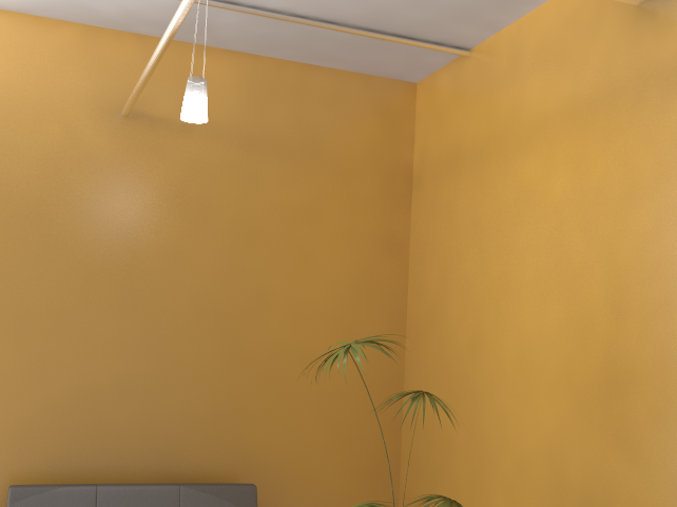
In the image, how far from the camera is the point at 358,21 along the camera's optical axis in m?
7.51

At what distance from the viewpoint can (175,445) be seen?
25.9 ft

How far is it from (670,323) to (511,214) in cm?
202

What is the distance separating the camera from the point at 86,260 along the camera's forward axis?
7.81 m

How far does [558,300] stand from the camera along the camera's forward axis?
20.8 ft

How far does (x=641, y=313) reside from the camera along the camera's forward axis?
18.0 ft

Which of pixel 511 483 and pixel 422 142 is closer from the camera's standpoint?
pixel 511 483

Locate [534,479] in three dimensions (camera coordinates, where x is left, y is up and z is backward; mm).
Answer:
(-1359, -1567, -6444)

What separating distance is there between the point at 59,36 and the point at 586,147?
4473mm

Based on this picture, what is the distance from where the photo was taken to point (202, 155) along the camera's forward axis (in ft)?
27.0

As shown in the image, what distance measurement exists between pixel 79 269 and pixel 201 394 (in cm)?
145

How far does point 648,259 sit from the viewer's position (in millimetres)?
5478

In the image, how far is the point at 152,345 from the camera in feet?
26.0

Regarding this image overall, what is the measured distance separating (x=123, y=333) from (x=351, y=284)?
6.75ft

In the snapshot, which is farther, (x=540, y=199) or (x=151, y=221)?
(x=151, y=221)

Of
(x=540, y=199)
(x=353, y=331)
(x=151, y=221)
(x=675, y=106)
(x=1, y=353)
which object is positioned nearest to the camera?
(x=675, y=106)

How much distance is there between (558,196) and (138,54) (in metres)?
3.87

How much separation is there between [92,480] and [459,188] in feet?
12.6

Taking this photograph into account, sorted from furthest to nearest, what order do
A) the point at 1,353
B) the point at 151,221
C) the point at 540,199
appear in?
the point at 151,221 → the point at 1,353 → the point at 540,199

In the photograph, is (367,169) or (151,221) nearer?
(151,221)

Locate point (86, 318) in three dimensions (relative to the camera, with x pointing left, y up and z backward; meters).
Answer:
(2.04, -0.53, -7.77)

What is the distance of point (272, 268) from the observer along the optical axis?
834cm

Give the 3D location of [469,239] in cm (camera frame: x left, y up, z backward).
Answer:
(-109, 11, -768)
